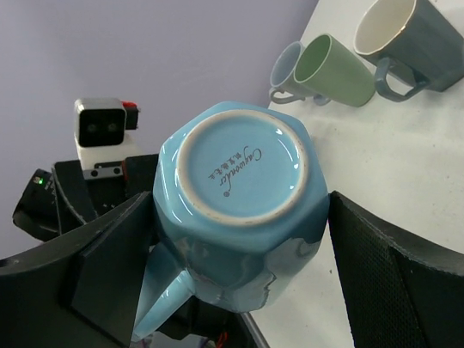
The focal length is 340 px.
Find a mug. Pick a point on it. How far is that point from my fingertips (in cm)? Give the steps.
Where the fingertips would meet: at (239, 193), depth ≈ 14.9 cm
Mug: at (404, 35), depth ≈ 32.5 cm
Ahead = object depth − fingertip depth = 32.5 − 14.9 = 17.6 cm
Right of the fingertips ≈ 15.9 cm
Down from the fingertips ≈ -13.2 cm
Total distance = √(ahead² + right² + down²) = √(17.6² + 15.9² + (-13.2)²) = 27.1 cm
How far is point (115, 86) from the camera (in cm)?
72.8
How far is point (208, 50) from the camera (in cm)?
77.6
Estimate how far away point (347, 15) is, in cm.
64.9
